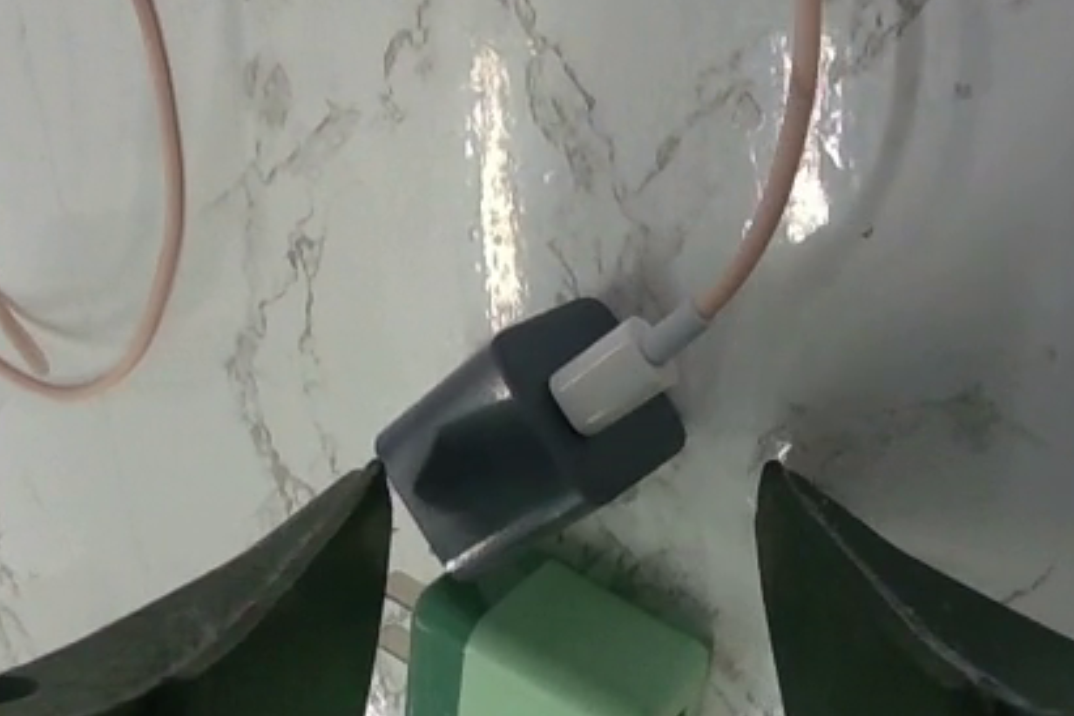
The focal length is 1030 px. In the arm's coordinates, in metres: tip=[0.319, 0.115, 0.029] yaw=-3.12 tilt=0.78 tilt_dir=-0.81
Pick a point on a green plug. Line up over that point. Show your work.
Green plug: at (552, 701)
Spot straight below the gripper: (572, 495)
Gap right in the image ≈ -0.001 m
Gap up in the image ≈ -0.033 m
Image right, in the arm's axes = (cos(yaw), sin(yaw)) = (cos(-3.12), sin(-3.12)) = (-1.000, -0.022)
Image up, in the arm's axes = (-sin(yaw), cos(yaw)) = (0.022, -1.000)
Move = gap right * image right + gap up * image up = -0.001 * (-1.000, -0.022) + (-0.033) * (0.022, -1.000) = (0.000, 0.033) m
New position = tip + move = (0.319, 0.115) + (0.000, 0.033) = (0.319, 0.148) m
Distance to move = sqrt(0.000^2 + 0.033^2) = 0.033 m
Lined up before moving (within 0.02 m)? 0.033 >= 0.02, so no
